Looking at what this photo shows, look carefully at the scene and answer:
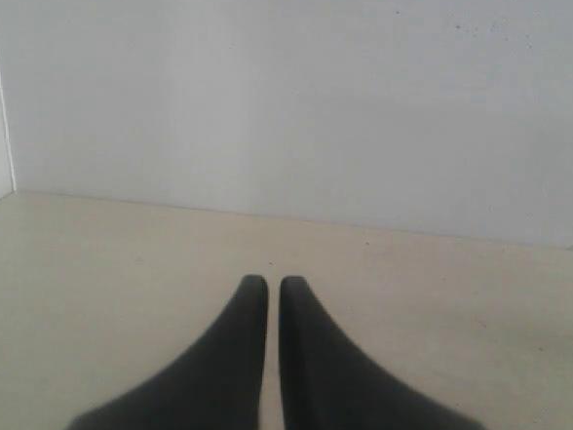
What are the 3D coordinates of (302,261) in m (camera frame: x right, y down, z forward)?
(0.021, 0.060, 0.615)

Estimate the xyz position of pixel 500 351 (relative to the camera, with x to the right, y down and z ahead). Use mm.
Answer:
(209, 133, 479)

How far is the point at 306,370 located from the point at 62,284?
532mm

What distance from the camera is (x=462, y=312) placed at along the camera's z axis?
535 millimetres

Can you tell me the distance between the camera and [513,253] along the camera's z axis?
67.8 centimetres

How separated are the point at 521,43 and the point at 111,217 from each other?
0.593 m

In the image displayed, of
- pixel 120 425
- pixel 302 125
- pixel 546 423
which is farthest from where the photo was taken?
pixel 302 125

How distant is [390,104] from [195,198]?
0.316 meters

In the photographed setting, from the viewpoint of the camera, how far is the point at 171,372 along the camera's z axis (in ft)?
0.233

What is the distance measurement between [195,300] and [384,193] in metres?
0.318

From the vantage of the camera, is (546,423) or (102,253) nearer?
(546,423)

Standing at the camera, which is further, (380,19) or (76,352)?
(380,19)

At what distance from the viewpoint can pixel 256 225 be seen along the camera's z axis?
0.705 metres

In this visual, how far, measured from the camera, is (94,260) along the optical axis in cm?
58.8

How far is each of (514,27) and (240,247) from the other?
436mm

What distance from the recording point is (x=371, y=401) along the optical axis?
0.201ft

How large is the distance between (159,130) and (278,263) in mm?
262

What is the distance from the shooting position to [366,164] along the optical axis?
2.211 ft

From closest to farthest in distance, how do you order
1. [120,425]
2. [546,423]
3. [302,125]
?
1. [120,425]
2. [546,423]
3. [302,125]

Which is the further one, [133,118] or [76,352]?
[133,118]

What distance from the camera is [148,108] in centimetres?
67.1

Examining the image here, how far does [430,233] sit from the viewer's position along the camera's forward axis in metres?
0.711

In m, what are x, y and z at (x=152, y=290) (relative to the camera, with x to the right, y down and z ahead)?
(-0.149, 0.083, 0.537)
